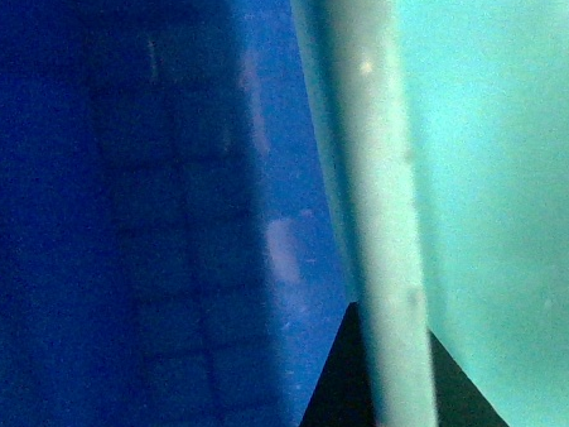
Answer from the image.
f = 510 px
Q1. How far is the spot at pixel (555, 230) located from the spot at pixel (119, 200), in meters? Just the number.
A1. 0.164

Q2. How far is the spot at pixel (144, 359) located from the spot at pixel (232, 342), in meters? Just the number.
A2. 0.038

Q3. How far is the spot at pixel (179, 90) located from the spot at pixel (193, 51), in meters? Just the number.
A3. 0.016

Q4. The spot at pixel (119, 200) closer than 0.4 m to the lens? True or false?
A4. true

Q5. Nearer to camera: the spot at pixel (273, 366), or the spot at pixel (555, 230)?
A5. spot at pixel (555, 230)

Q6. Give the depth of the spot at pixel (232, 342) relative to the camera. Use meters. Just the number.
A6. 0.230

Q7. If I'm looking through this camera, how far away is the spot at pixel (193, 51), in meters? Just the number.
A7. 0.207

